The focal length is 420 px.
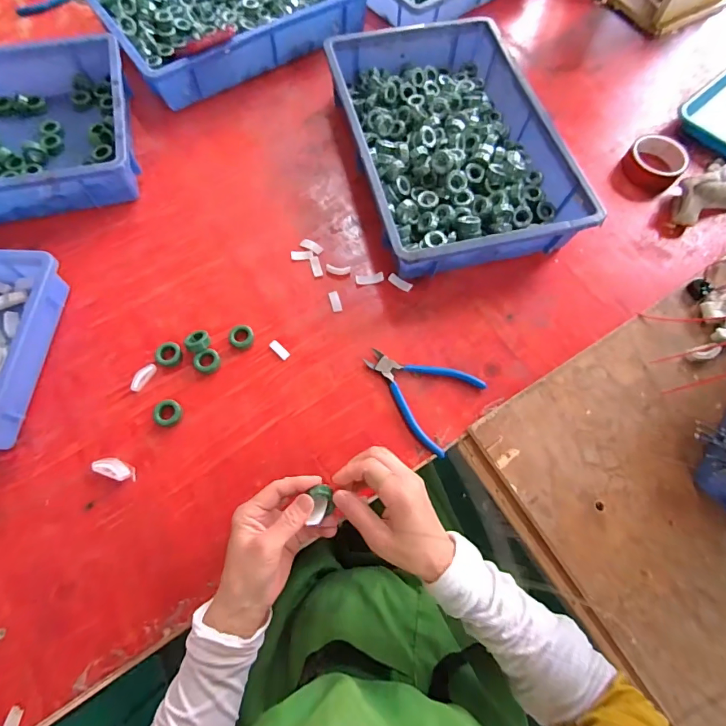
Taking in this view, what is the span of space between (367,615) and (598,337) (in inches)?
17.69

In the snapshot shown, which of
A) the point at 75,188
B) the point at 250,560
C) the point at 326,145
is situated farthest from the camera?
the point at 326,145

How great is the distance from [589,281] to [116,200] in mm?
700

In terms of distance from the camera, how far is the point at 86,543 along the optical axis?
1.495ft

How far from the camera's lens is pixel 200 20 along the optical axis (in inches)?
29.02

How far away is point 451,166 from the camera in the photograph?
57.0 cm

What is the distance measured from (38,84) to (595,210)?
89.7 centimetres

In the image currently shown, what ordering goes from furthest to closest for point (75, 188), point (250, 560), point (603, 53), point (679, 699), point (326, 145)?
point (603, 53) → point (326, 145) → point (75, 188) → point (679, 699) → point (250, 560)

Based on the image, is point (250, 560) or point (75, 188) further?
point (75, 188)

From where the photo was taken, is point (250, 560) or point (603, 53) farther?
point (603, 53)

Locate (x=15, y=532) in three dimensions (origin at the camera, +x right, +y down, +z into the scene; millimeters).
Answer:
(-375, 181, 458)

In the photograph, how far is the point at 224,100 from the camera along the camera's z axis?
0.708m

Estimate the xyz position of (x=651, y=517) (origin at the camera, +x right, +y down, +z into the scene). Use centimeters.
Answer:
(32.6, 17.3, 47.8)

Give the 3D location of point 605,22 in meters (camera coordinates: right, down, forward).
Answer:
(0.504, -0.708, 0.828)

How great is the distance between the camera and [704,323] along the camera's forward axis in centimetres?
55.2

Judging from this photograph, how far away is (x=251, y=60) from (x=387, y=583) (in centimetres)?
82.6

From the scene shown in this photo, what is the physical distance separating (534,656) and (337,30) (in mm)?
951

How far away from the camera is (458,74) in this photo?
71.4 centimetres

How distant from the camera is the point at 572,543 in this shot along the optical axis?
465 mm

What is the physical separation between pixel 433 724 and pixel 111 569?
34.4 centimetres

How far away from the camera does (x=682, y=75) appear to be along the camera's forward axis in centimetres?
76.2

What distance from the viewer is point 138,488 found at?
47.5cm
